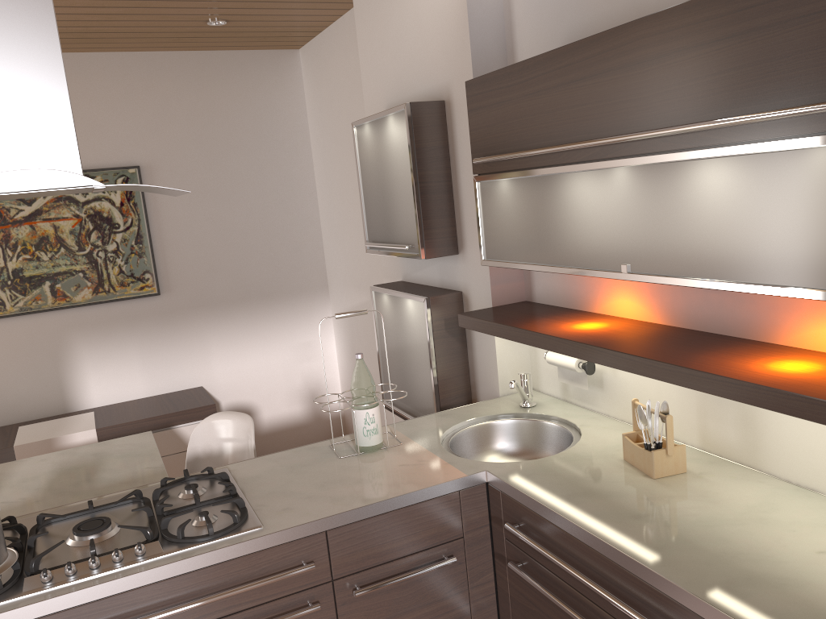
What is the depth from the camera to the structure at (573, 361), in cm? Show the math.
Opposite edges: (544, 356), (595, 370)
True size across the line of sight ≈ 18.0 cm
Apparent size = √((595 - 544)² + (370 - 356)²) = 53 px
Focal length ≈ 720 px
Distance from the camera = focal length × true size / apparent size = 720 × 18.0 / 53 = 244.5 cm
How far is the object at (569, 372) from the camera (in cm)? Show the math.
Opposite edges: (547, 362), (589, 375)
True size across the line of sight ≈ 15.1 cm
Apparent size = √((589 - 547)² + (375 - 362)²) = 44 px
Distance from the camera = focal length × true size / apparent size = 720 × 15.1 / 44 = 247.1 cm
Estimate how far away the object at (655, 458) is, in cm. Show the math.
Opposite edges: (637, 398), (637, 468)
True size across the line of sight ≈ 19.3 cm
Apparent size = 468 - 398 = 70 px
Distance from the camera = focal length × true size / apparent size = 720 × 19.3 / 70 = 198.5 cm
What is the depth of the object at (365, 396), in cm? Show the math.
Opposite edges: (360, 352), (370, 451)
True size across the line of sight ≈ 32.0 cm
Apparent size = √((370 - 360)² + (451 - 352)²) = 100 px
Distance from the camera = focal length × true size / apparent size = 720 × 32.0 / 100 = 230.4 cm
